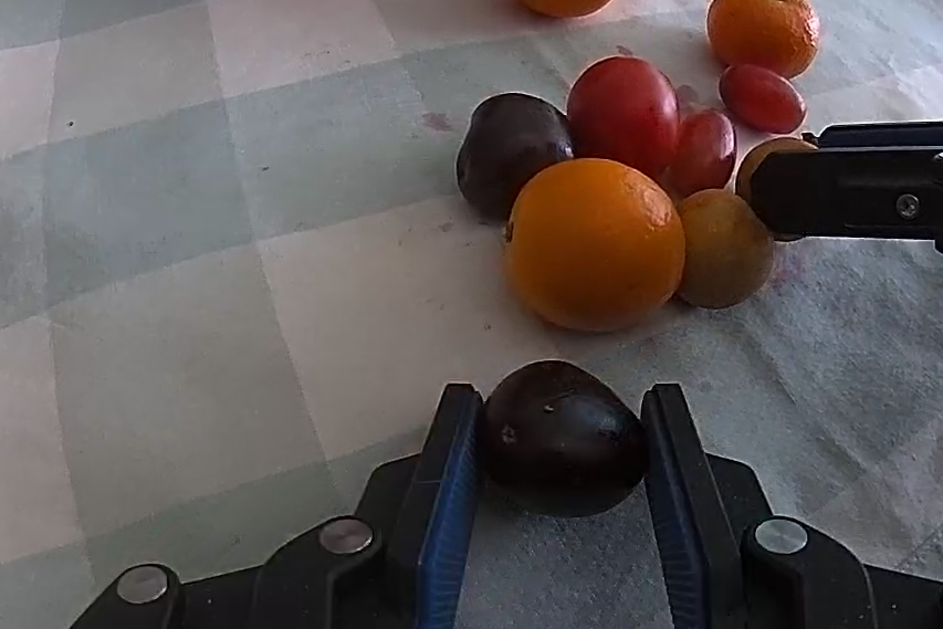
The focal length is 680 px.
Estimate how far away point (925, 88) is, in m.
0.24
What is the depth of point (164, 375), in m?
0.12
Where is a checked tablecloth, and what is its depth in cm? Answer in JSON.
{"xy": [85, 189], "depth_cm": 14.3}
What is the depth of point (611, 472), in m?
0.11
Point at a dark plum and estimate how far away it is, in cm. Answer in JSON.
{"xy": [563, 438], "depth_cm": 10.6}
